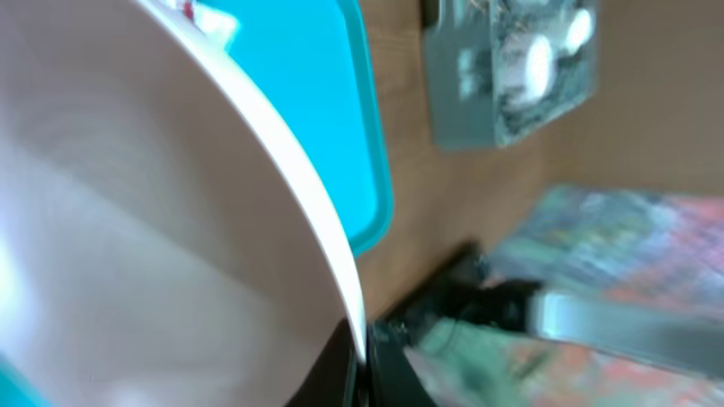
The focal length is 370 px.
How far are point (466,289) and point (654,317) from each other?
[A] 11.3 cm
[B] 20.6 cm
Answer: B
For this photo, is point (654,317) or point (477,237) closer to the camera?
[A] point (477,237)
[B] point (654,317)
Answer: B
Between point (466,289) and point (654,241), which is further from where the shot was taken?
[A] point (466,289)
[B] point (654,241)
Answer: B
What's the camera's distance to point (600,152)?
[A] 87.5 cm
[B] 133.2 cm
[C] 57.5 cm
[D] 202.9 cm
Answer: A
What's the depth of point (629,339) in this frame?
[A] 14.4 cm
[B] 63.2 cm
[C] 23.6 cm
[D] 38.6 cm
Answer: D
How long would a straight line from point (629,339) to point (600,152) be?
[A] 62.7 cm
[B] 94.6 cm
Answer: A
